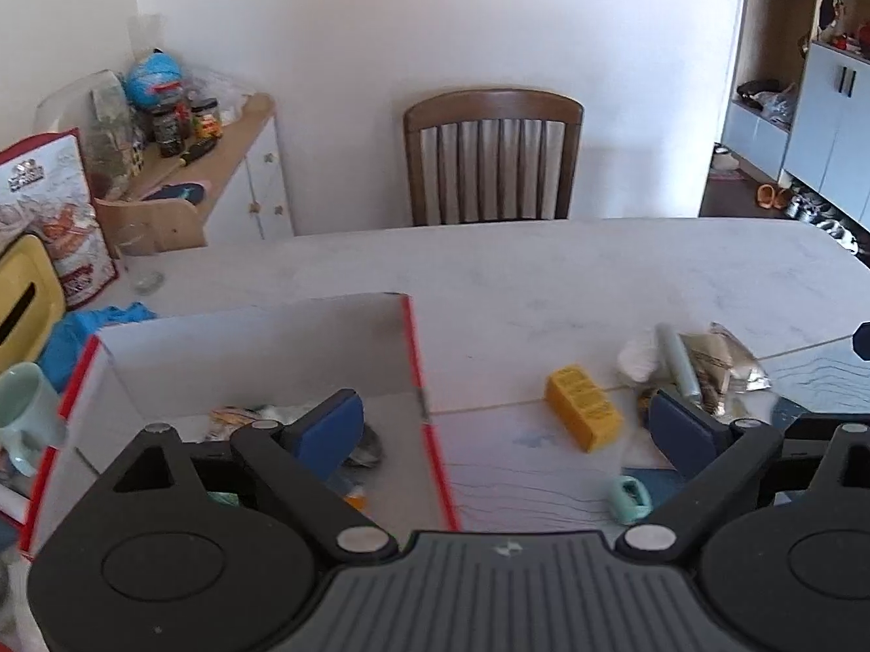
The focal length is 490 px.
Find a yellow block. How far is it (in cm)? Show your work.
Position in the image: (583, 406)
Opposite edges: (555, 370), (611, 446)
Apparent size = √((611 − 555)² + (446 − 370)²) = 94 px
True size ≈ 7.9 cm
Depth = focal length × true size / apparent size = 490 × 7.9 / 94 = 41.2 cm
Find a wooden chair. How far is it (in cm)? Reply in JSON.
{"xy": [493, 156], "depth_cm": 124.3}
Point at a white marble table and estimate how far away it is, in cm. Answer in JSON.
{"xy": [578, 273], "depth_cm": 57.7}
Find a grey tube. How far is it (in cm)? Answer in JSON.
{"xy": [679, 363], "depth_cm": 39.7}
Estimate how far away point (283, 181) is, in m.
1.163
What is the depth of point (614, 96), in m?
1.282
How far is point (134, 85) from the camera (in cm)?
80.2
